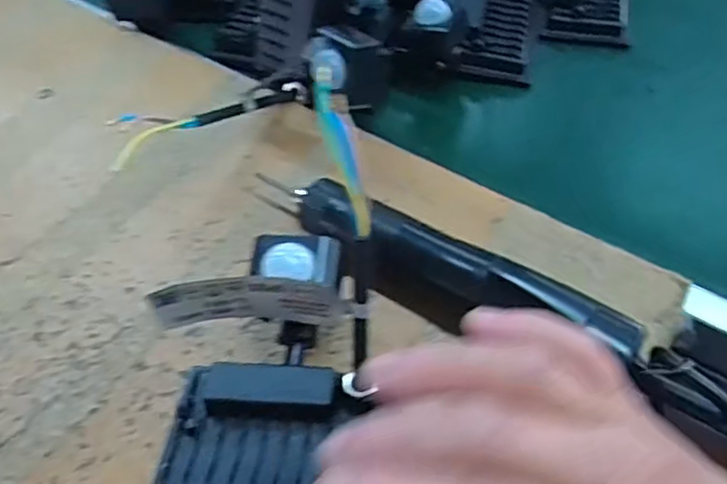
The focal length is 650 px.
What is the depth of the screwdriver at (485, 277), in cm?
33.0
